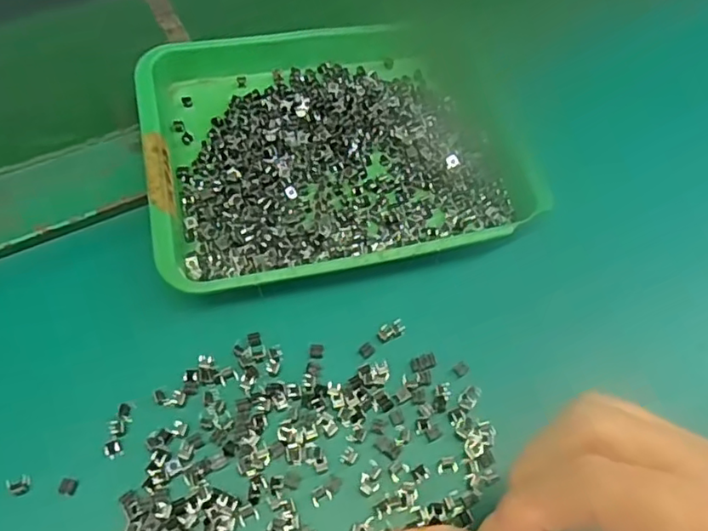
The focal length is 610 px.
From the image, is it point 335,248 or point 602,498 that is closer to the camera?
point 602,498

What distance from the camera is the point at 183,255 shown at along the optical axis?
324mm

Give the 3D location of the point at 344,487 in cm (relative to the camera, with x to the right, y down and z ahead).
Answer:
(-0.4, 10.0, 27.2)

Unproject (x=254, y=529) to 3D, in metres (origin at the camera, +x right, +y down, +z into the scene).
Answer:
(-0.043, 0.114, 0.261)

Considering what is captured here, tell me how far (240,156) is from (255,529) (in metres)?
0.199

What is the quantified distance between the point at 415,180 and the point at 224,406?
6.60 inches

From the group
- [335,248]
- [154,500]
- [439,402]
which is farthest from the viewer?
[335,248]

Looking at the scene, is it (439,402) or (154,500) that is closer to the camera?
(154,500)

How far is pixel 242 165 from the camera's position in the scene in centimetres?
34.7

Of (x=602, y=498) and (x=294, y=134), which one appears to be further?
(x=294, y=134)

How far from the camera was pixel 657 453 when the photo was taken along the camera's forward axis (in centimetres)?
18.3

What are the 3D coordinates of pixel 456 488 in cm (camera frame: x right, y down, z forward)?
(4.6, 10.1, 27.3)

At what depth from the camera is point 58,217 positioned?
1.101ft

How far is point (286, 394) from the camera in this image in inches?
11.47

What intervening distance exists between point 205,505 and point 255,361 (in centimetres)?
7.0

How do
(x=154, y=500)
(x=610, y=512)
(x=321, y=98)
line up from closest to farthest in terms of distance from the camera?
(x=610, y=512), (x=154, y=500), (x=321, y=98)

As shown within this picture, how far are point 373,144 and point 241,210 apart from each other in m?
0.091

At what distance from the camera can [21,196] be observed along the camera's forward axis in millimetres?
348

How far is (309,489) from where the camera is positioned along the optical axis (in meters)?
0.272

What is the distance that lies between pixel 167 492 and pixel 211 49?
0.850 ft

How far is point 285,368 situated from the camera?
0.300 meters

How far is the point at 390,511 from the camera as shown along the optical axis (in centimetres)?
26.6

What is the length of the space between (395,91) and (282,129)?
0.252 feet
